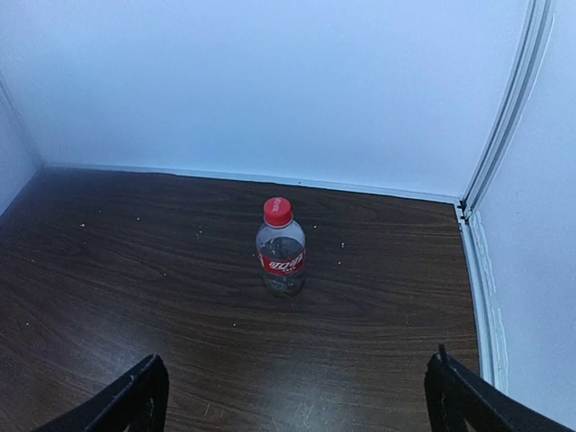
Operator: How wide do my fingers need to spread to hold the red cap near [279, 216]?
a) 1.9cm b) 3.0cm
Robot: b)
Operator: How wide do my fingers need to spread to hold the bottle near [281, 238]?
a) 11.1cm b) 5.7cm
Robot: b)
Operator: what depth is the bottle near [281, 238] at
a) 16.4cm b) 76.4cm c) 7.6cm d) 35.4cm
Robot: d)
Operator: What's the camera's distance to the red cap near [279, 216]?
a) 48.0cm b) 32.9cm c) 101.9cm d) 70.0cm
Robot: b)
